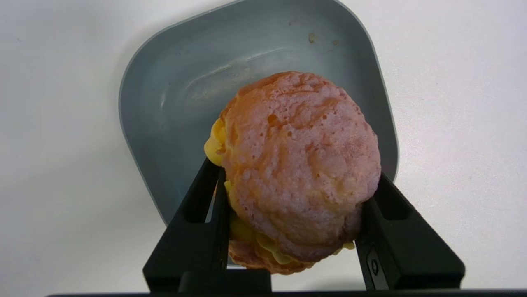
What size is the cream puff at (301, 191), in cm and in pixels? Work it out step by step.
Real span ~ 7.1 cm
Edges: (274, 74), (318, 261)
Apparent span = sqrt((318 - 274)**2 + (261 - 74)**2) = 192 px
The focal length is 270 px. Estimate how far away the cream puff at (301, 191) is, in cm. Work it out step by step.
Depth = focal length * real span / apparent span = 270 * 7.1 / 192 = 10.0 cm
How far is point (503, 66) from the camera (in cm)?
16.4
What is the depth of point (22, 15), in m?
0.148
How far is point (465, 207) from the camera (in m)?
0.178
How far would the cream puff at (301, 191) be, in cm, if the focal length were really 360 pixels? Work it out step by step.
Depth = focal length * real span / apparent span = 360 * 7.1 / 192 = 13.3 cm
